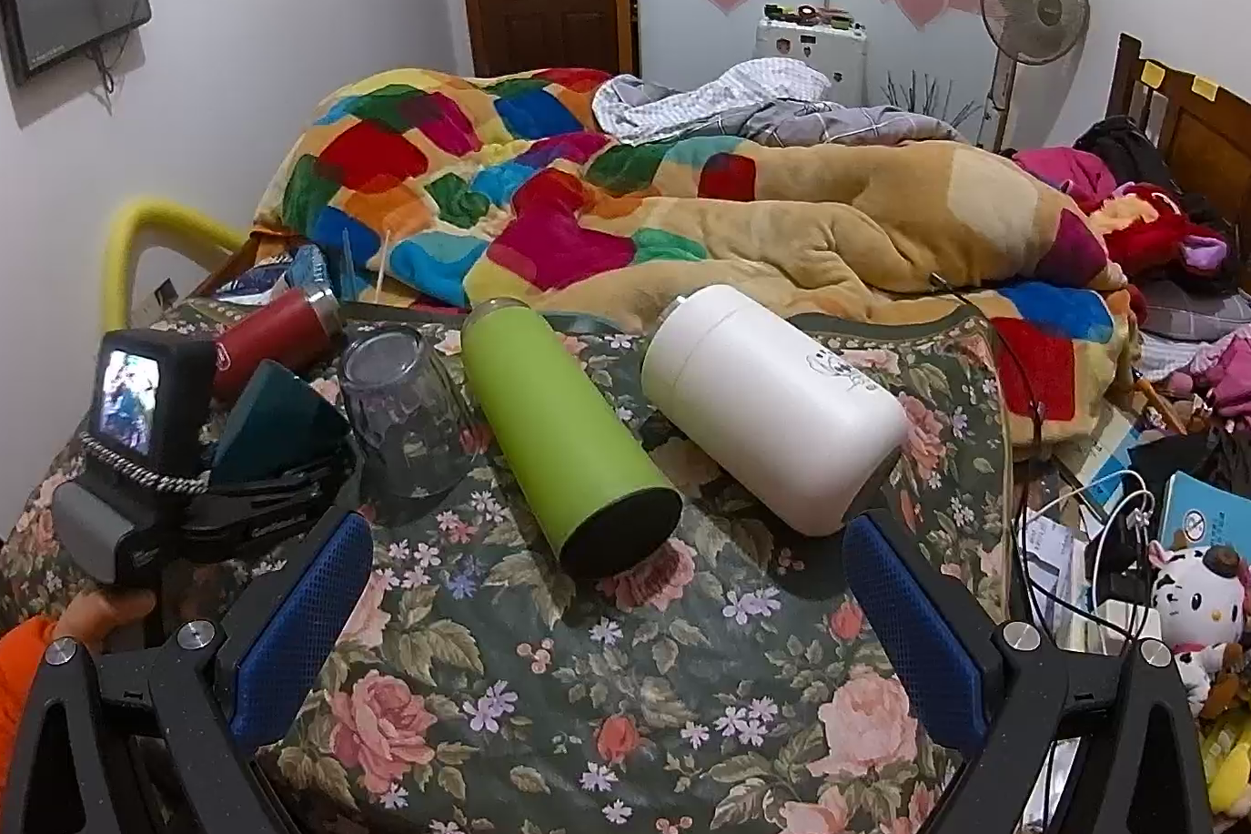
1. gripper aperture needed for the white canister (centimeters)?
7.8
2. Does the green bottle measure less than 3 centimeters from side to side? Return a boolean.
false
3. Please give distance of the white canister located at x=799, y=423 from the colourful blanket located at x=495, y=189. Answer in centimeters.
70.1
